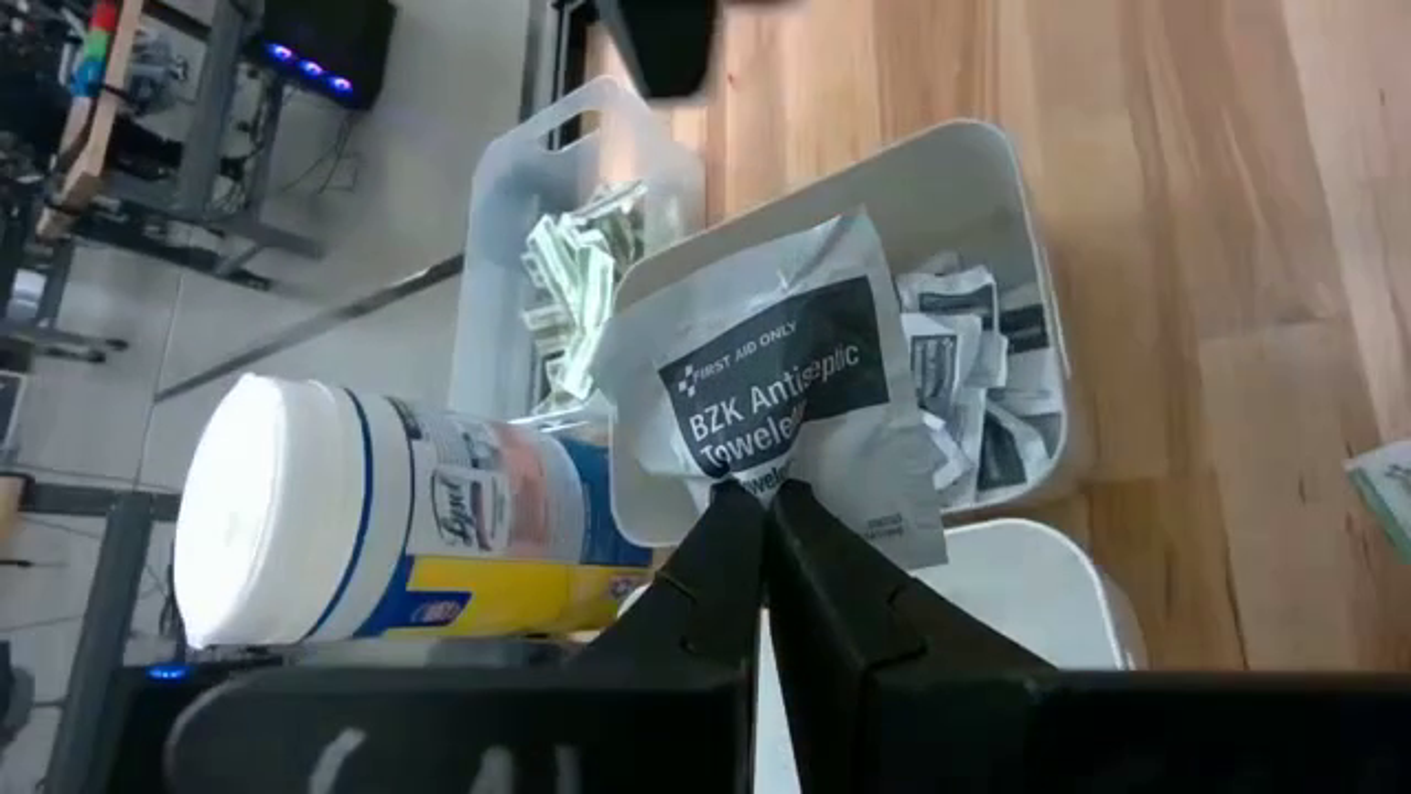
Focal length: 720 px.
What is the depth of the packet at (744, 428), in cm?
10.9
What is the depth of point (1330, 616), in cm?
22.3
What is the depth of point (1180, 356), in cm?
26.4
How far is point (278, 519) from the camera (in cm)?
24.8
